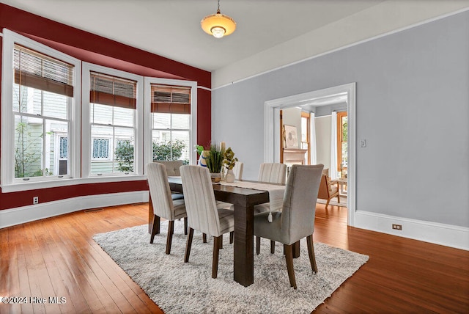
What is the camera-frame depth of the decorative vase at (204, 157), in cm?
297.7
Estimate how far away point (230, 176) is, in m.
2.861
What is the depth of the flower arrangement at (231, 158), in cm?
281.2
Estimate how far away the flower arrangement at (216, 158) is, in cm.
284.6
